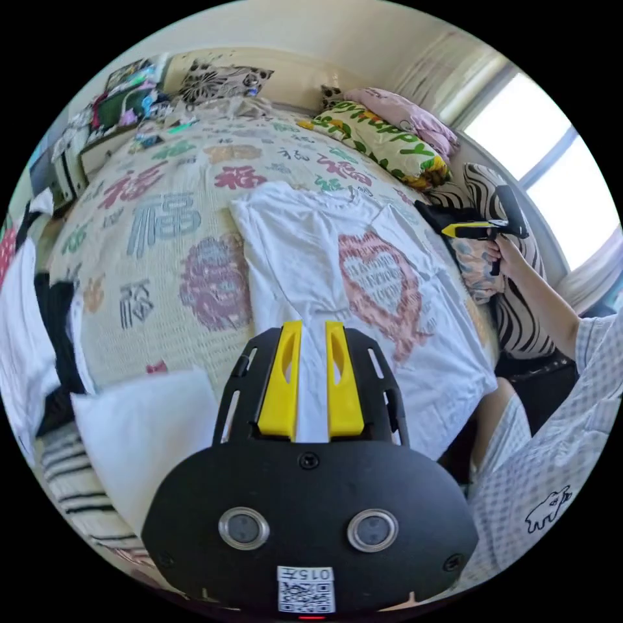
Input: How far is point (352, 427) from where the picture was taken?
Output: Approx. 6.0 cm.
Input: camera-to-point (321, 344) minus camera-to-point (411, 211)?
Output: Approx. -30.0 cm.
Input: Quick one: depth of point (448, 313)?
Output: Approx. 35.2 cm.
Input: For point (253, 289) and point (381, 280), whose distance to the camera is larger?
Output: Point (381, 280).
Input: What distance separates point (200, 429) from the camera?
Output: Approx. 12.0 cm.
